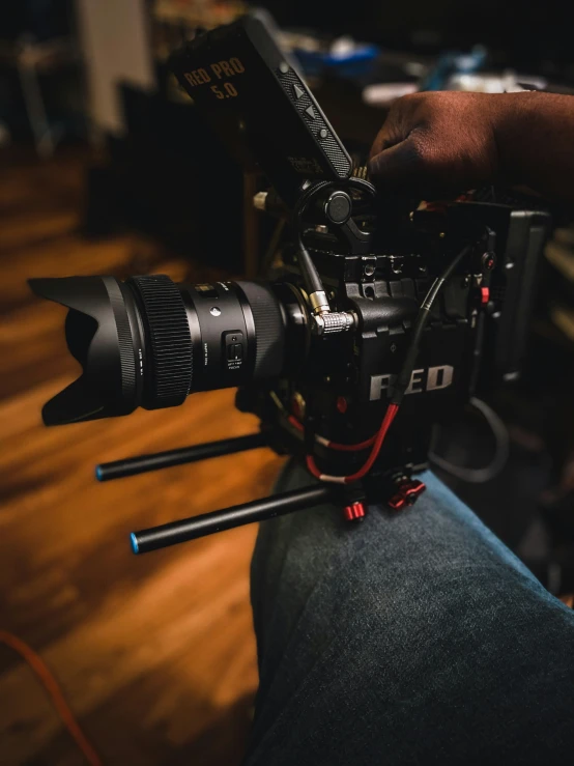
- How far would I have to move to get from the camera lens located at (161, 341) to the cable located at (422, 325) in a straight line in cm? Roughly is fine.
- Measured point to point, the camera lens located at (161, 341) and the cable located at (422, 325) are 17 cm apart.
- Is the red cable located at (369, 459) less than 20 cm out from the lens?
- no
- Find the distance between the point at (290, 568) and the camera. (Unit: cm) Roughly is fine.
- The estimated depth of the point at (290, 568) from the camera is 58 cm.
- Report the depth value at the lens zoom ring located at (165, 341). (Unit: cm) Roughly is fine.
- The photo places the lens zoom ring located at (165, 341) at a depth of 52 cm.
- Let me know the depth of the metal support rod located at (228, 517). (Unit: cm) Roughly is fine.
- In this image, the depth of the metal support rod located at (228, 517) is roughly 53 cm.
